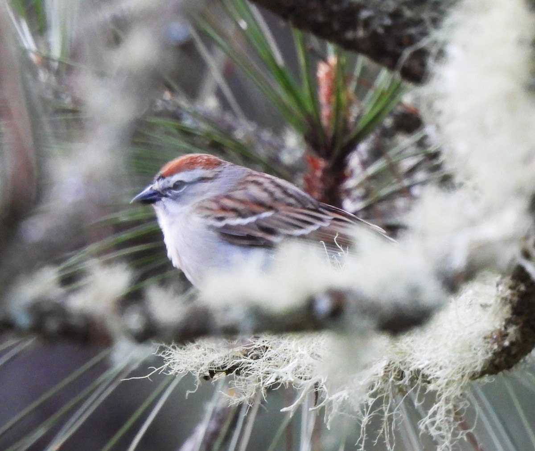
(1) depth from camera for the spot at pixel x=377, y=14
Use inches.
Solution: ~14 in
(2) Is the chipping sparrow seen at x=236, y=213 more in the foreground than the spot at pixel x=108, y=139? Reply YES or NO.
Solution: NO
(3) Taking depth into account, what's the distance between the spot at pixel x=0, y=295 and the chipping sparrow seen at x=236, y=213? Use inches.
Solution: ~7 in
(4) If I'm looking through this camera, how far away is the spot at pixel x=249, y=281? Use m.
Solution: ~0.23 m
